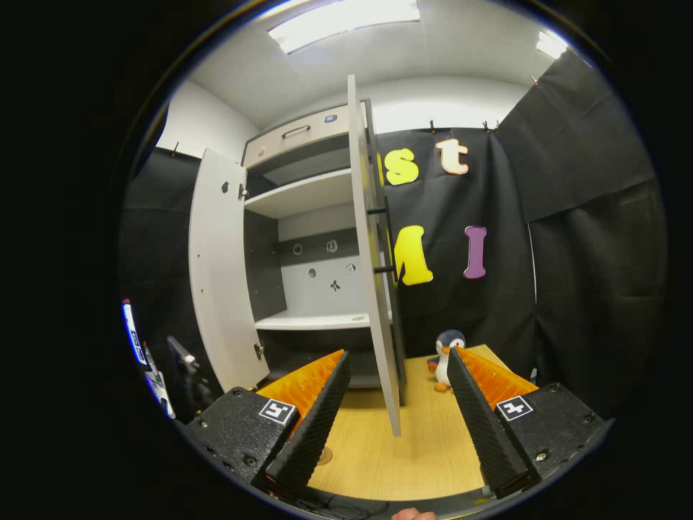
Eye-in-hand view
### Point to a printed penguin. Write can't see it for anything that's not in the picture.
can't see it

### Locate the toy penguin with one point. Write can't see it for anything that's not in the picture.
(440,362)

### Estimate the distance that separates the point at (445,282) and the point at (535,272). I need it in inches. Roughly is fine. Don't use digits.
Twenty-one inches.

